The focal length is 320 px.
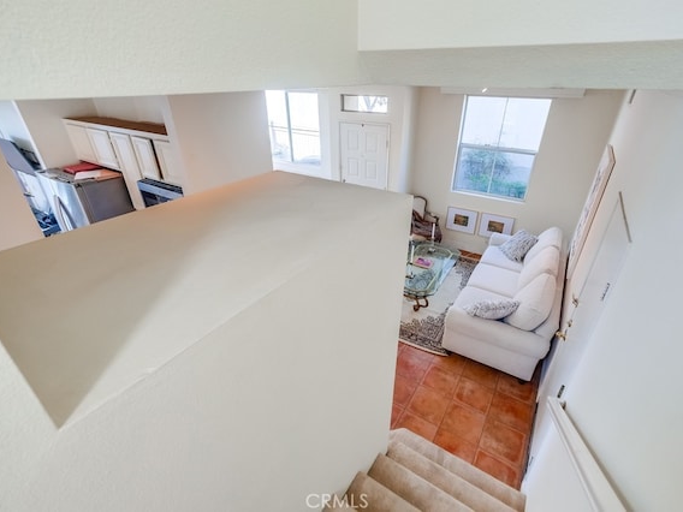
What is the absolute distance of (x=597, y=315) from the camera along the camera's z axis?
1.76m

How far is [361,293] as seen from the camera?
1265 mm

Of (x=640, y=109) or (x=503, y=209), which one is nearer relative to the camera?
(x=640, y=109)

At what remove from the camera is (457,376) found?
10.8ft

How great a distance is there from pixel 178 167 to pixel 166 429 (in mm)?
2474

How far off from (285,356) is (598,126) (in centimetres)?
527

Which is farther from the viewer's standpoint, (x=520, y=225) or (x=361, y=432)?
(x=520, y=225)

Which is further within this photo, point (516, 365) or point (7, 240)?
point (516, 365)

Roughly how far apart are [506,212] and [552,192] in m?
0.68

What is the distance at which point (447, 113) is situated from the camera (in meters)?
5.10

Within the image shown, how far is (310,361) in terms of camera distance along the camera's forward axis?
1.07 m

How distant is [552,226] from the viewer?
16.0 ft

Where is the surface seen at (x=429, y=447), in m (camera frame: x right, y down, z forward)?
(0.69, 1.48, 2.47)

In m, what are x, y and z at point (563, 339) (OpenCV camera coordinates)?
(1.80, 0.68, 2.53)

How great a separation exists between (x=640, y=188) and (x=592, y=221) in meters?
1.63

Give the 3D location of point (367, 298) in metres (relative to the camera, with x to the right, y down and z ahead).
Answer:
(0.11, 0.18, 1.33)

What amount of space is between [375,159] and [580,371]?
4384 millimetres

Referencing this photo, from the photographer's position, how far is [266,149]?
2984mm

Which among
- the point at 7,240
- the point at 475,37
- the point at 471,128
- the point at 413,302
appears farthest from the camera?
the point at 471,128

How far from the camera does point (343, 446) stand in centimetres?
157

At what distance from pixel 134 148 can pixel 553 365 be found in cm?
431

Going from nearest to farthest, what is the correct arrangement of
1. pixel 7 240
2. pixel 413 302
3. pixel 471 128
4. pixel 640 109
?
pixel 7 240
pixel 640 109
pixel 413 302
pixel 471 128

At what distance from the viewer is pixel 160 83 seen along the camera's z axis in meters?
0.50
